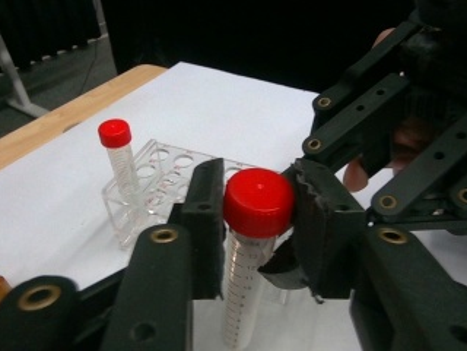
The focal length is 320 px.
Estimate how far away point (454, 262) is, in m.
0.28
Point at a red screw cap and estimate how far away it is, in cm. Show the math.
Pixel: (114, 129)
Edge pixels: (98, 133), (129, 133)
Span in pixels = 129 - 98 = 31 px
Real span: about 2.0 cm
Depth = focal length * real span / span in pixels = 320 * 2.0 / 31 = 20.6 cm
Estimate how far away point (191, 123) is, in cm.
45.7
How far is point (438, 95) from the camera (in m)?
0.13
